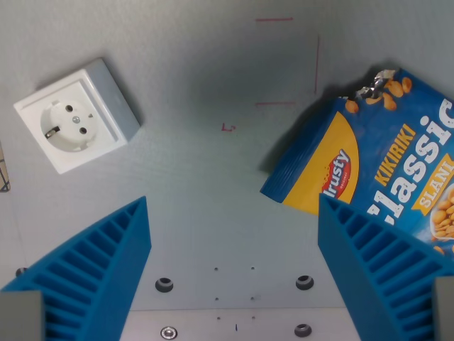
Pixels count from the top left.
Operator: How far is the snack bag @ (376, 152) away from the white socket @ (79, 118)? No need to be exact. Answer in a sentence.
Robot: A straight line from the snack bag @ (376, 152) to the white socket @ (79, 118) would be 24 centimetres long.
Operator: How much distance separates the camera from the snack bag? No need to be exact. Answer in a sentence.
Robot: Along the camera's viewing axis, the snack bag is 36 centimetres out.
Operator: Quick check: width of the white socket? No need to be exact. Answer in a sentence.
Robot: In reality, the white socket is 7 centimetres wide.
